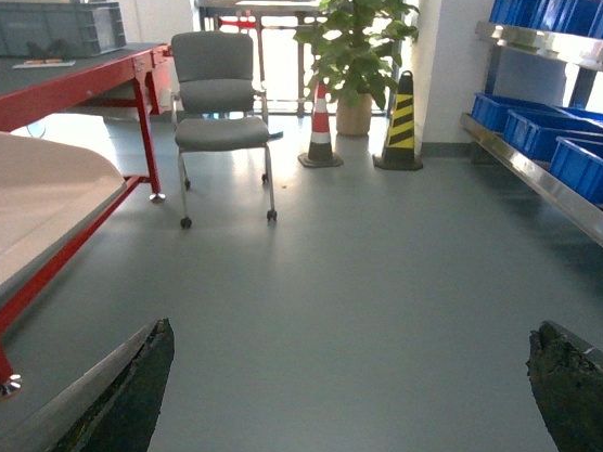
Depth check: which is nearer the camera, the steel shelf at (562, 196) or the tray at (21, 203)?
The tray
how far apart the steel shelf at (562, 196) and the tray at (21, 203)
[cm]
201.7 cm
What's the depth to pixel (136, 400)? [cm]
8.1 cm
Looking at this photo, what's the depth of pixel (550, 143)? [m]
2.094 m
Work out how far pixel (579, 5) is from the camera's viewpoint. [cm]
181.1 cm
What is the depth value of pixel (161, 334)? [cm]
9.2 cm
